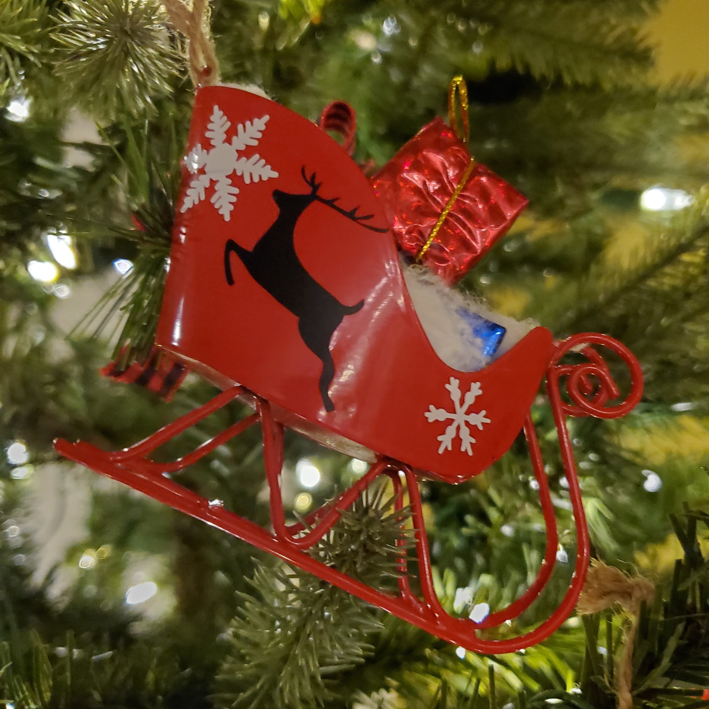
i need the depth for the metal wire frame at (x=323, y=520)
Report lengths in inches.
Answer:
roughly 5.1 inches
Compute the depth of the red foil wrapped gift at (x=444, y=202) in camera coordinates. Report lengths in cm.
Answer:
roughly 13.5 centimetres
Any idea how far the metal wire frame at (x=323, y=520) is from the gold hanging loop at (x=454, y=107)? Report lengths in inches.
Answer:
roughly 3.3 inches
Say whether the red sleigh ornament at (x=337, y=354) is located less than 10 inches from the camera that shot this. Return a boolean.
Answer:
true
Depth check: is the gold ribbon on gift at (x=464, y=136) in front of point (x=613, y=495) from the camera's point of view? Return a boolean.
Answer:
true
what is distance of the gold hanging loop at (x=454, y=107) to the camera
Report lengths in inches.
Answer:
roughly 5.6 inches
